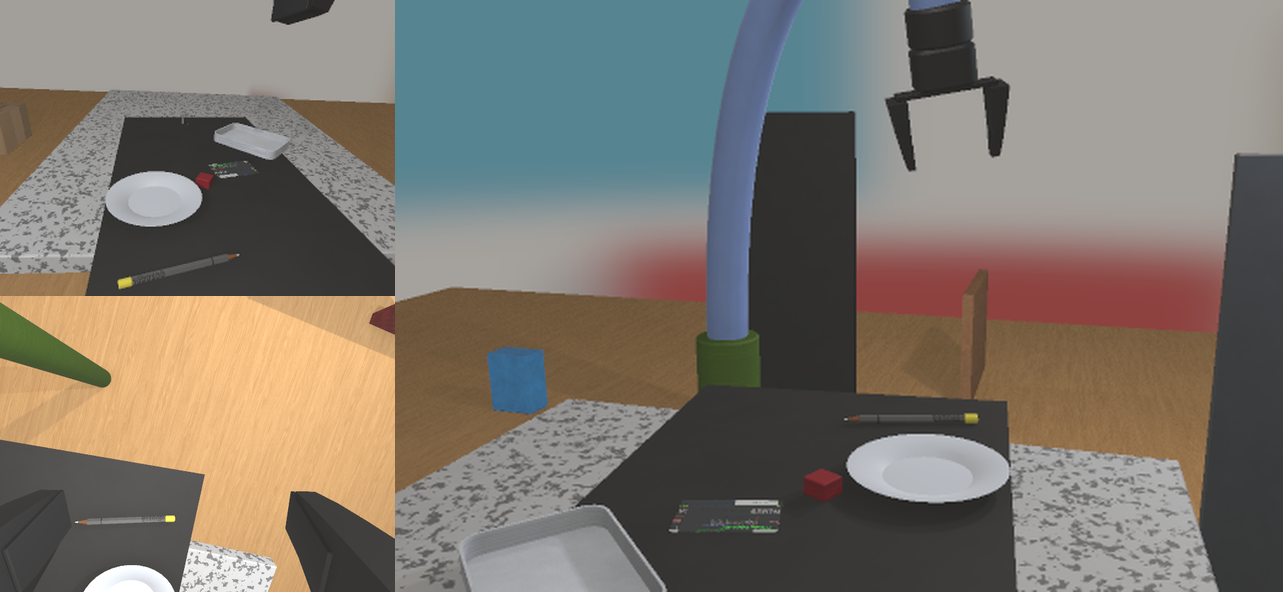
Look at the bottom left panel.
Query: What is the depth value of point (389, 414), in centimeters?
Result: about 147.5 cm
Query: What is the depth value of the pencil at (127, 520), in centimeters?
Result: about 36.8 cm
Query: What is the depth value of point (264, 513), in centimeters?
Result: about 145.5 cm
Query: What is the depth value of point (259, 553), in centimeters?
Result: about 149.1 cm
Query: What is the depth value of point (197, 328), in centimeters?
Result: about 124.4 cm
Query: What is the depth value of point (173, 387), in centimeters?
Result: about 127.2 cm
